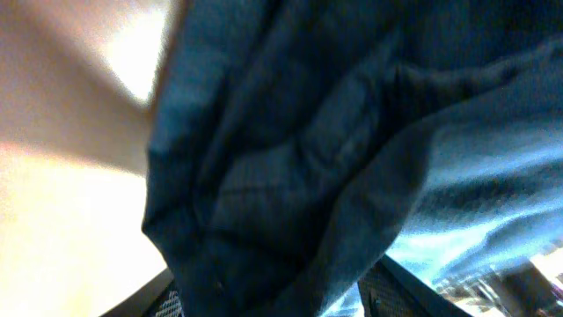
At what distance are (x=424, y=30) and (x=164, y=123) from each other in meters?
0.076

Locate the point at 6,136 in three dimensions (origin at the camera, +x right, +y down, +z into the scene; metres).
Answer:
(-0.062, -0.005, 0.063)

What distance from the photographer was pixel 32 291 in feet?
0.360

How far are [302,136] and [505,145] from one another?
6.3 centimetres

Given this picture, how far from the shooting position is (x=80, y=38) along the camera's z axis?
5.4cm

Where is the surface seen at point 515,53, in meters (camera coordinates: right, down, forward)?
(0.074, -0.034, 0.091)

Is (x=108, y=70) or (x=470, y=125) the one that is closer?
(x=108, y=70)

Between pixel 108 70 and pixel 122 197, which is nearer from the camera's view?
pixel 108 70

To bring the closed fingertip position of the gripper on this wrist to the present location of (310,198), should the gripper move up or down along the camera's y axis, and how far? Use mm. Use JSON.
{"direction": "up", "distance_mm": 22}

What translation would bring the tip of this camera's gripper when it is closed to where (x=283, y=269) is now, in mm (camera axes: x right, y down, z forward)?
(1, 1, -5)

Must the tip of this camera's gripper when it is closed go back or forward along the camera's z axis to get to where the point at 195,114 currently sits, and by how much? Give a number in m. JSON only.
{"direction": "back", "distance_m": 0.021}

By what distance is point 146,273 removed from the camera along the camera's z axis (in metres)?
0.130

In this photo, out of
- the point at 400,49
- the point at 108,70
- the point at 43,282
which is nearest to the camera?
the point at 108,70

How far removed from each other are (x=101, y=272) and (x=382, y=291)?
0.110 metres

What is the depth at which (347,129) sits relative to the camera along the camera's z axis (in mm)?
85

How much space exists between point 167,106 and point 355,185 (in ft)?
0.184

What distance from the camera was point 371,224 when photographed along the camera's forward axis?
3.17 inches

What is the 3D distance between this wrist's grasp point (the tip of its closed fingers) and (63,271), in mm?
84

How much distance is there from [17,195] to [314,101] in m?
0.084

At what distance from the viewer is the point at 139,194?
0.091 meters

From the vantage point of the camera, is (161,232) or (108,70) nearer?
(108,70)

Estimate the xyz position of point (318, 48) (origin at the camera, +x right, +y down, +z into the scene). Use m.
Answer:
(0.009, -0.029, 0.074)

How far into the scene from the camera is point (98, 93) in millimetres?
63

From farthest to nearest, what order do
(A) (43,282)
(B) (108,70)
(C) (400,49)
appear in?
(A) (43,282), (C) (400,49), (B) (108,70)

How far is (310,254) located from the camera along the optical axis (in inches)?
3.53

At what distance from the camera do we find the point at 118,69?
0.061 meters

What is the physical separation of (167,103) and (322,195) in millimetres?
51
